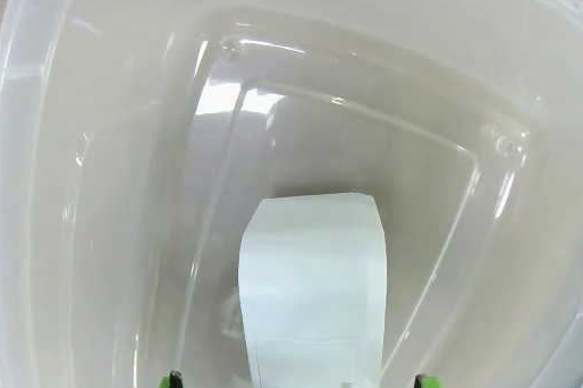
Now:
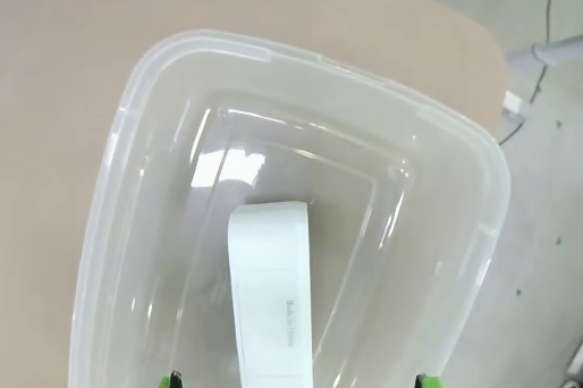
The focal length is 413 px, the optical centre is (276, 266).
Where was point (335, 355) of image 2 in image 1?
out of view
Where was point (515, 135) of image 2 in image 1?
hidden
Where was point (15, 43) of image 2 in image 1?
out of view
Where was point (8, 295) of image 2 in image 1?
out of view
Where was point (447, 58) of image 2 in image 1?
out of view
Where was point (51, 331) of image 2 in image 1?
[24, 353]
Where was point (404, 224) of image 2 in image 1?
[511, 222]
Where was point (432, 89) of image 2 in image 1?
[560, 23]
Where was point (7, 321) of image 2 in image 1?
out of view
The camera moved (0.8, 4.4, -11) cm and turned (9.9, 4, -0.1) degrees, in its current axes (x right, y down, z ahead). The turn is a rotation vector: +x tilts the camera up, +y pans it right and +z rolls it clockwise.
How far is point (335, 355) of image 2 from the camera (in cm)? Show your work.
Same point in image 1: out of view, so can't triangulate
Estimated depth ≈ 33.8 cm
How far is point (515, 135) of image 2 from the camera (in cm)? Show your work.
Same point in image 1: hidden, so can't triangulate
Estimated depth ≈ 104.6 cm
